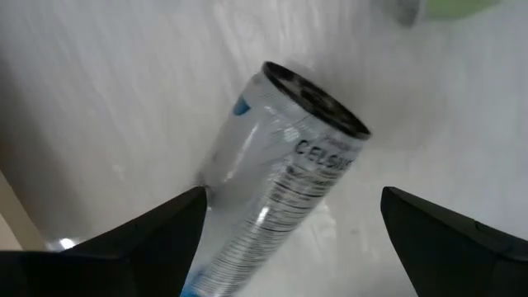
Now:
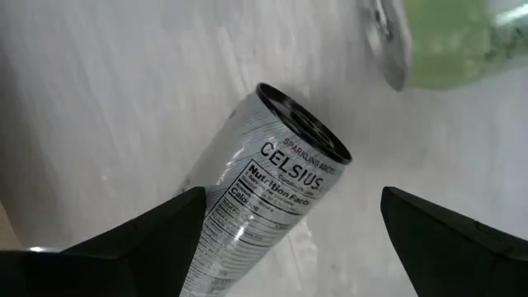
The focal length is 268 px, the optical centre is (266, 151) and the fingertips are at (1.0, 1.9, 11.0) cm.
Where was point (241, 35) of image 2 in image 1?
[238, 11]
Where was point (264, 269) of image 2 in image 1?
[284, 248]
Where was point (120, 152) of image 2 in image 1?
[128, 143]
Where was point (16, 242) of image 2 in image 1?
[39, 236]
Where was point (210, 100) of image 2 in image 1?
[214, 82]
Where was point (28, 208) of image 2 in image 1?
[46, 203]
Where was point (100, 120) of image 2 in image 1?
[104, 112]
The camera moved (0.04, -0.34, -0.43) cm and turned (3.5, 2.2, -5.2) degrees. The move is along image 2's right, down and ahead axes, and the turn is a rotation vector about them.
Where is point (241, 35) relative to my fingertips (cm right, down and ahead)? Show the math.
Match in image 1: (238, 11)
Lens distortion: small
Corrected for the turn = (238, 11) rotated by (-3.5, -2.2, 5.2) degrees = (240, 28)
Shift in y = 28 - 35 = -7 px, too small to triangulate
Depth by eye ≈ 14.5 cm
Right of the camera = (x - centre x) · depth / focal length = (241 - 266) · 14.5 / 268 = -1.4 cm
Down from the camera = (y - centre y) · depth / focal length = (35 - 151) · 14.5 / 268 = -6.3 cm
From the fingertips = (right, down, depth) - fingertips = (-1.4, -6.3, 14.5) - (1.0, 1.9, 11.0) = (-2.4, -8.2, 3.5) cm
Between the fingers? no
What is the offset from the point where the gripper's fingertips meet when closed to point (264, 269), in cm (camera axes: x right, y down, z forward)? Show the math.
Match in image 1: (284, 248)
Lens distortion: small
Corrected for the turn = (284, 248) rotated by (-3.5, -2.2, 5.2) degrees = (264, 268)
Shift in y = 268 - 269 = -1 px, too small to triangulate
Depth by eye ≈ 18.0 cm
Right of the camera = (x - centre x) · depth / focal length = (264 - 266) · 18.0 / 268 = -0.1 cm
Down from the camera = (y - centre y) · depth / focal length = (269 - 151) · 18.0 / 268 = 7.9 cm
From the fingertips = (right, down, depth) - fingertips = (-0.1, 7.9, 18.0) - (1.0, 1.9, 11.0) = (-1.1, 6.0, 7.0) cm
Between the fingers? no
